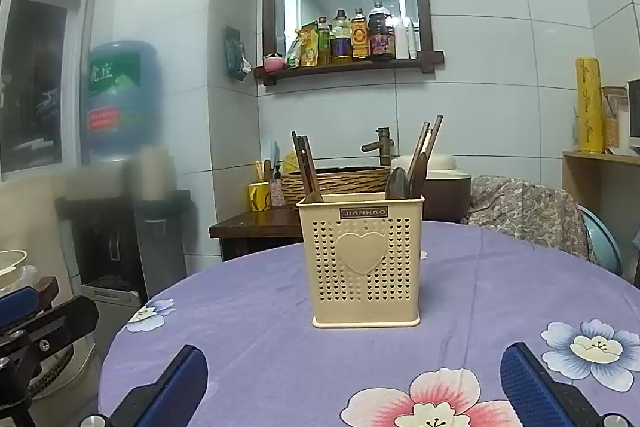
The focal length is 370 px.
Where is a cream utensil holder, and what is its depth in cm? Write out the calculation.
Pixel: (360, 241)
Edges: (307, 261), (419, 258)
Size in the image = sqrt((419 - 307)**2 + (261 - 258)**2) = 112 px
Physical size ~ 13.1 cm
Distance from the camera = focal length * physical size / size in the image = 370 * 13.1 / 112 = 43.3 cm
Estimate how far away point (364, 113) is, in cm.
142.9
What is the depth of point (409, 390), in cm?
31.8
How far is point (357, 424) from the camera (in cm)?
27.7
